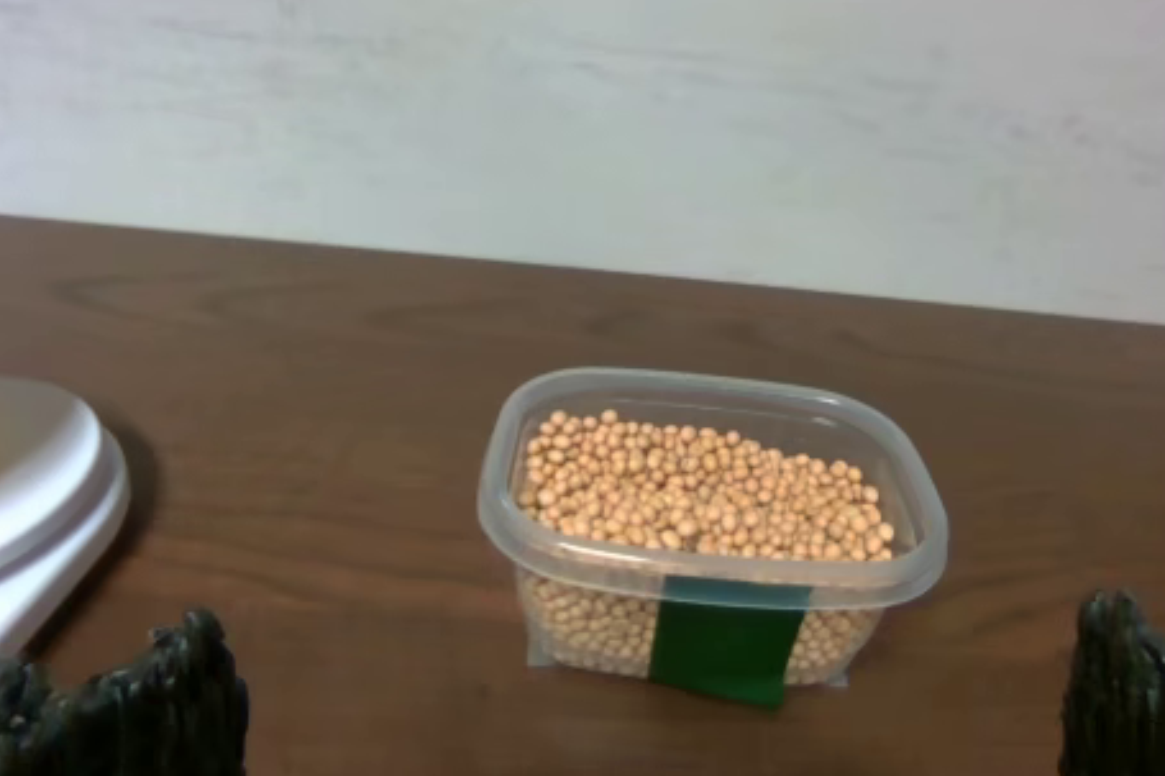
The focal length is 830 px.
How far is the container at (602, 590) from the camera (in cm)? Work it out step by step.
True size ≈ 15.1 cm
Edges: (480, 510), (944, 548)
Apparent size = sqrt((944 - 480)^2 + (548 - 510)^2) = 466 px
Distance = focal length * true size / apparent size = 830 * 15.1 / 466 = 26.9 cm
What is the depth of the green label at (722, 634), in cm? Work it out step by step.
True size ≈ 4.5 cm
Edges: (659, 621), (790, 648)
Apparent size = sqrt((790 - 659)^2 + (648 - 621)^2) = 134 px
Distance = focal length * true size / apparent size = 830 * 4.5 / 134 = 27.9 cm
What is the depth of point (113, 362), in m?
0.46
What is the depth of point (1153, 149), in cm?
58.2
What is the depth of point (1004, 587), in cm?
35.3
